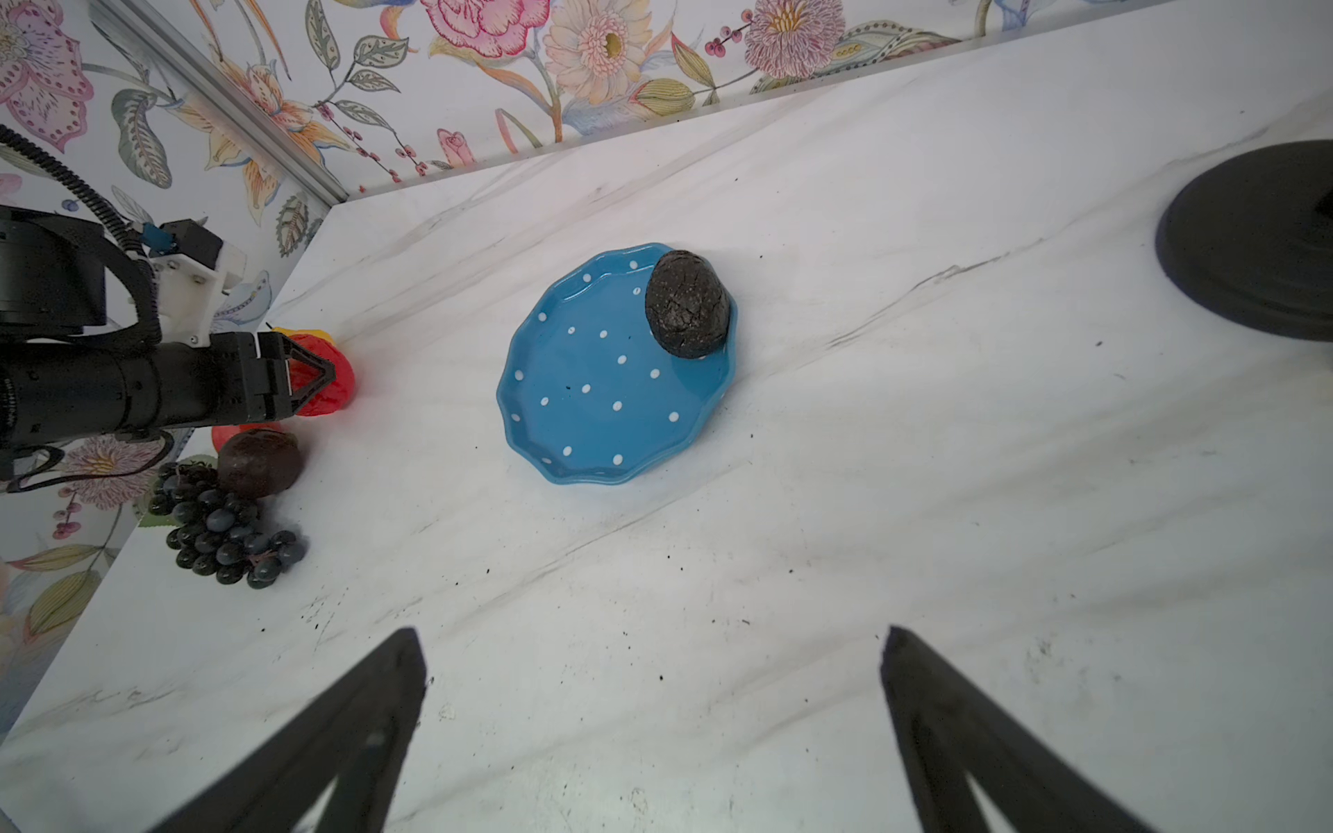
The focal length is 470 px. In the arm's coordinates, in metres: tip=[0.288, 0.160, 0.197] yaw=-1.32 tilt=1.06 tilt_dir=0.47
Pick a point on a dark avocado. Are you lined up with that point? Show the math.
Dark avocado: at (686, 303)
Going straight down, the gripper lands at: (783, 693)
Error right in the image ≈ -0.022 m
Error up in the image ≈ 0.199 m
Image right, in the arm's axes = (cos(yaw), sin(yaw)) = (cos(-1.32), sin(-1.32)) = (0.248, -0.969)
Image up, in the arm's axes = (-sin(yaw), cos(yaw)) = (0.969, 0.248)
Move = error right * image right + error up * image up = -0.022 * (0.248, -0.969) + 0.199 * (0.969, 0.248) = (0.187, 0.071) m
New position = tip + move = (0.288, 0.160) + (0.187, 0.071) = (0.475, 0.231) m
Distance to move = sqrt(0.187^2 + 0.071^2) = 0.200 m
Lined up (within 0.02 m)? 0.200 >= 0.02, so no
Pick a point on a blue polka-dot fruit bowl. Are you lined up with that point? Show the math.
Blue polka-dot fruit bowl: at (599, 389)
Going straight down, the gripper lands at: (783, 693)
Error right in the image ≈ -0.109 m
Error up in the image ≈ 0.189 m
Image right, in the arm's axes = (cos(yaw), sin(yaw)) = (cos(-1.32), sin(-1.32)) = (0.248, -0.969)
Image up, in the arm's axes = (-sin(yaw), cos(yaw)) = (0.969, 0.248)
Move = error right * image right + error up * image up = -0.109 * (0.248, -0.969) + 0.189 * (0.969, 0.248) = (0.156, 0.152) m
New position = tip + move = (0.288, 0.160) + (0.156, 0.152) = (0.444, 0.312) m
Distance to move = sqrt(0.156^2 + 0.152^2) = 0.218 m
Lined up (within 0.02 m)? 0.218 >= 0.02, so no
